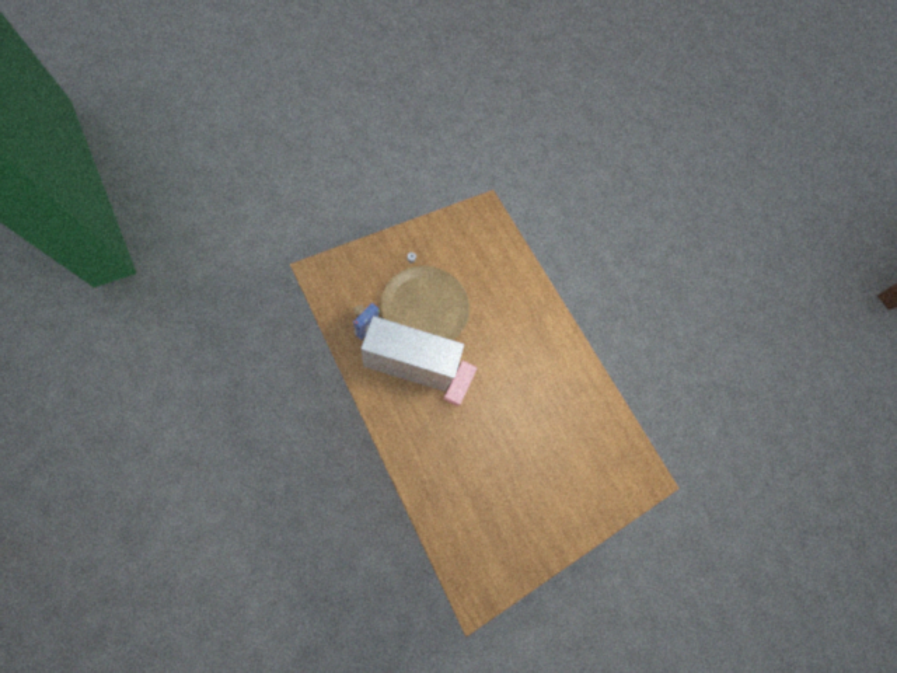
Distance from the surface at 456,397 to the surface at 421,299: 10.8 in
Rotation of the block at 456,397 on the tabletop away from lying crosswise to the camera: 65°
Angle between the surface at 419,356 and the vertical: 89°
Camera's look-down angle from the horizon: 69°
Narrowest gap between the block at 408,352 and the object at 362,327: 0.7 in
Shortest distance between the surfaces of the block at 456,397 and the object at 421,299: 2.3 in
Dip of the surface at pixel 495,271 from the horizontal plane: 0°
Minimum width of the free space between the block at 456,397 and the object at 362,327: 9.1 in
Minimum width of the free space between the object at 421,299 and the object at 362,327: 0.5 in
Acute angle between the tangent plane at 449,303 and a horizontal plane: 0°
